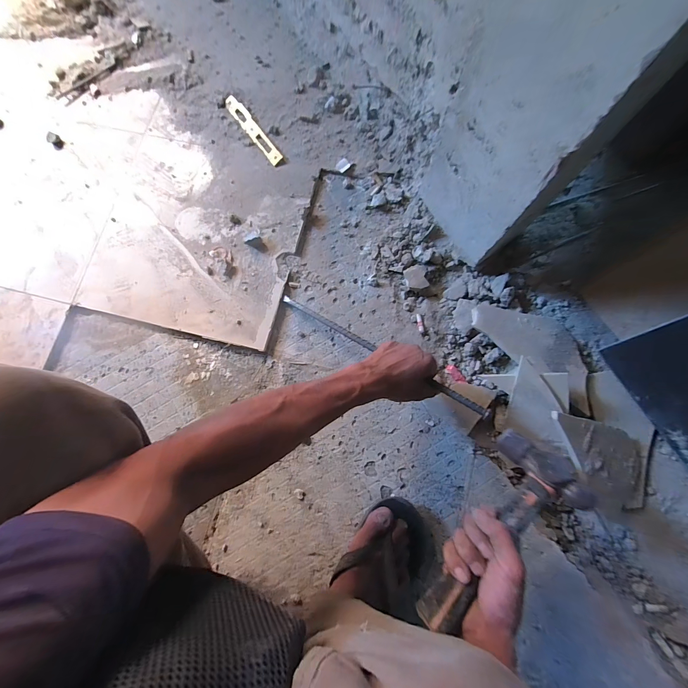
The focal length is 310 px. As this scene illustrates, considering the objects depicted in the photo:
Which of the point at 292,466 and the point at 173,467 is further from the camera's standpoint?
the point at 292,466

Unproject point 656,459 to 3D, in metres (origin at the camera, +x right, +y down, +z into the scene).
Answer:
(0.512, 0.188, 0.501)

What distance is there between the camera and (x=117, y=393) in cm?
55.8

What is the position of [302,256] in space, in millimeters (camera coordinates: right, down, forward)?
(-82, -170, 596)

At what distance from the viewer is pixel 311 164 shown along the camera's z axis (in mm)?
624

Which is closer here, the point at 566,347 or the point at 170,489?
the point at 170,489

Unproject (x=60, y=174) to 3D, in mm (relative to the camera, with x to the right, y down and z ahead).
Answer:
(-594, -355, 641)

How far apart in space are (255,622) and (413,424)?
380mm

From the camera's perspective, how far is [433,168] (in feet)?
1.706

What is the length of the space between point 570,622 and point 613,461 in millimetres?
250

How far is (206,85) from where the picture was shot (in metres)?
0.665

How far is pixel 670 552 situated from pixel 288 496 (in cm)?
60.6

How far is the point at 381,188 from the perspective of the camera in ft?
2.004

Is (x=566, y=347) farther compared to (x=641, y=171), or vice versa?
(x=641, y=171)

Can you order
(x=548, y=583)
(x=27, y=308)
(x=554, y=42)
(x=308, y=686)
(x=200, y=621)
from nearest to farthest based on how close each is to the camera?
(x=308, y=686) < (x=200, y=621) < (x=554, y=42) < (x=548, y=583) < (x=27, y=308)

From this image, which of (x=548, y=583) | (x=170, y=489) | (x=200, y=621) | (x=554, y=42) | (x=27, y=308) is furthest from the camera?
(x=27, y=308)

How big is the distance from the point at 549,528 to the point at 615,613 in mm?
138

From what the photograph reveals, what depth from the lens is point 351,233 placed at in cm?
60.3

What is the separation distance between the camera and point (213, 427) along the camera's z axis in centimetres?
27.9

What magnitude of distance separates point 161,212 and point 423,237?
1.717ft

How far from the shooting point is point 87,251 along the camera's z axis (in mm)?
606

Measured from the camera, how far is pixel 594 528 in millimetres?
501

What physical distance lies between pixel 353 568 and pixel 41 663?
38.8cm
